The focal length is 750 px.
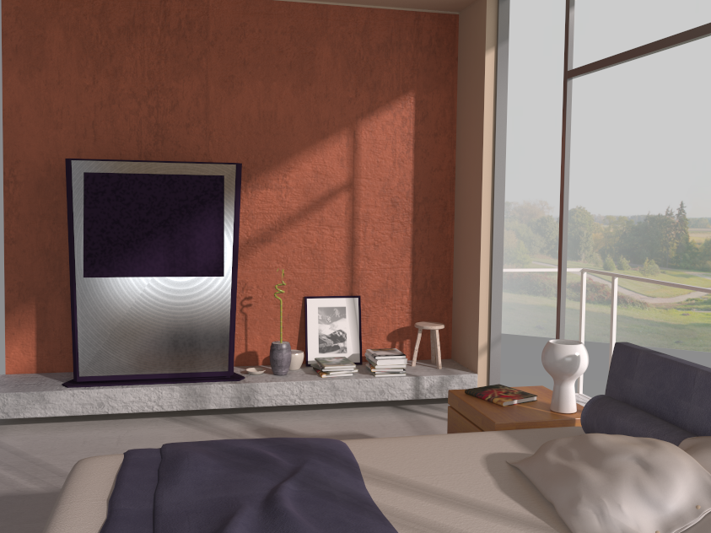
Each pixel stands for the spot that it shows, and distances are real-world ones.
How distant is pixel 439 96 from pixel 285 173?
4.71 ft

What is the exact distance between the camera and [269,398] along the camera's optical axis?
544cm

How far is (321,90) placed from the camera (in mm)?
5913

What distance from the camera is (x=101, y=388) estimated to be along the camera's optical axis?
5.19m

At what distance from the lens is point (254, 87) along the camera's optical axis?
5.79m

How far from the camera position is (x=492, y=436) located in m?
3.26

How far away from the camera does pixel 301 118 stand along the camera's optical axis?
5.90 meters

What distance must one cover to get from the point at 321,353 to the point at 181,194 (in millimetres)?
1687

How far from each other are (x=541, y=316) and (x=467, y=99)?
17.4m

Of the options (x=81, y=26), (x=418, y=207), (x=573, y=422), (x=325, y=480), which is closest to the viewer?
(x=325, y=480)

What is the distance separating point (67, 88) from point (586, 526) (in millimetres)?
4762

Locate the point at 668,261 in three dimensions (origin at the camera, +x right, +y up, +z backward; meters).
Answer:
(8.72, 0.13, -20.81)

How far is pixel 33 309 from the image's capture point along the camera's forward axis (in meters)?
5.57

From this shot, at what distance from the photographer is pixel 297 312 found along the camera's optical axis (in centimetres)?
602

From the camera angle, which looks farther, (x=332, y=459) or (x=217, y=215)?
(x=217, y=215)

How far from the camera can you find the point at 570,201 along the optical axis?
71.8 ft

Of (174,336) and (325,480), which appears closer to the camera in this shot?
(325,480)

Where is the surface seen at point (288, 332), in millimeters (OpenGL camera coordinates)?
(-541, -530, -6015)

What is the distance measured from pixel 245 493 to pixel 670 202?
67.2 ft

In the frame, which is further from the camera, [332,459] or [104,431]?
[104,431]

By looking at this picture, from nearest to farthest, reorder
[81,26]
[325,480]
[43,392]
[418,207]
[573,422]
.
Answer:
1. [325,480]
2. [573,422]
3. [43,392]
4. [81,26]
5. [418,207]

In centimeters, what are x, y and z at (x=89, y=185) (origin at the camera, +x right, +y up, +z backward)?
(-185, 56, -520)

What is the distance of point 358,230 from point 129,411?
2.23 metres
